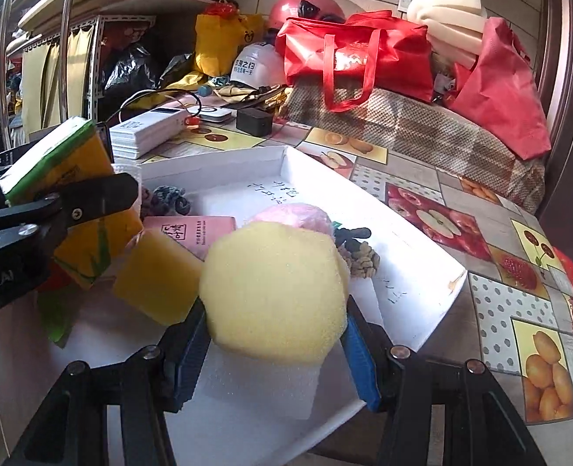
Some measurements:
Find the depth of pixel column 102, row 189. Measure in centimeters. Around 9.8 centimeters
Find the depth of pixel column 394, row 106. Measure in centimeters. Around 56.1 centimeters
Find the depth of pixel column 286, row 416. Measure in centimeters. Around 11.8 centimeters
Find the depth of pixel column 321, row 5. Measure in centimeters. Around 58.0 centimeters
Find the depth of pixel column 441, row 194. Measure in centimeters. Around 40.3 centimeters
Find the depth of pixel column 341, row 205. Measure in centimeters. Around 26.9 centimeters
